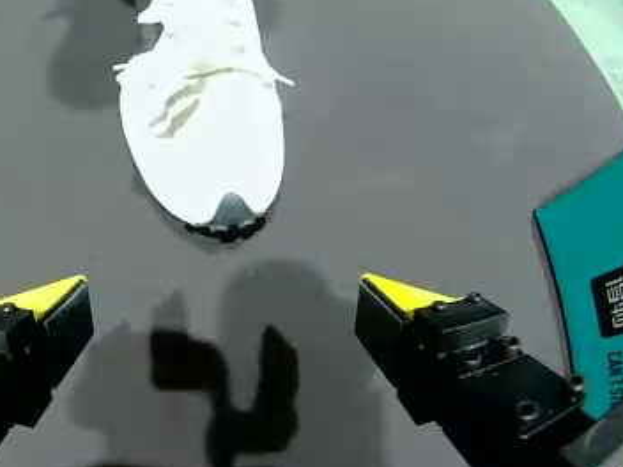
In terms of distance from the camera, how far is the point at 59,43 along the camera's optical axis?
249mm

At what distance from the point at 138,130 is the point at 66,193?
83 mm

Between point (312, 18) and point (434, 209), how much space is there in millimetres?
211

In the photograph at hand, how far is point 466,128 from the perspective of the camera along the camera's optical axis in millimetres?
322

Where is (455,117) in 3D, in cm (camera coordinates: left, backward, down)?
(-14.0, -32.3, -9.9)

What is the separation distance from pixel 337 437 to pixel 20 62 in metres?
0.40

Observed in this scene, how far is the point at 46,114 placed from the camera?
23.1 centimetres

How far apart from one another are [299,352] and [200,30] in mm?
208

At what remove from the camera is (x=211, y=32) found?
189 millimetres

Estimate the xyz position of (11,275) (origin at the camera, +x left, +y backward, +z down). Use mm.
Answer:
(198, -195, 41)

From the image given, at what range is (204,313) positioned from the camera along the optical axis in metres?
0.23

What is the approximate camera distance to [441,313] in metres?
0.09

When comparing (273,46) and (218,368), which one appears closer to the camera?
(218,368)

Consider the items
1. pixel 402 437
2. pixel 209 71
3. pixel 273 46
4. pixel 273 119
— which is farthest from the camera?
pixel 273 46

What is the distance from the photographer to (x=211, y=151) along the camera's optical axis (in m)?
0.20

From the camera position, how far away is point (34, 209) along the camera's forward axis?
0.21 metres

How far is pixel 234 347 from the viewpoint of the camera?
0.23 meters

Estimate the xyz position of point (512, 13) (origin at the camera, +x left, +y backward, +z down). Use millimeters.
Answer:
(-315, -421, -284)

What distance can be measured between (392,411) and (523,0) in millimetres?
584

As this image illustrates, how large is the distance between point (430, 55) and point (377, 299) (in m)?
0.32

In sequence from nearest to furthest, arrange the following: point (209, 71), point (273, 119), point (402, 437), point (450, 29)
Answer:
point (209, 71)
point (273, 119)
point (402, 437)
point (450, 29)

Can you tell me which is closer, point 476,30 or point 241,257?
point 241,257
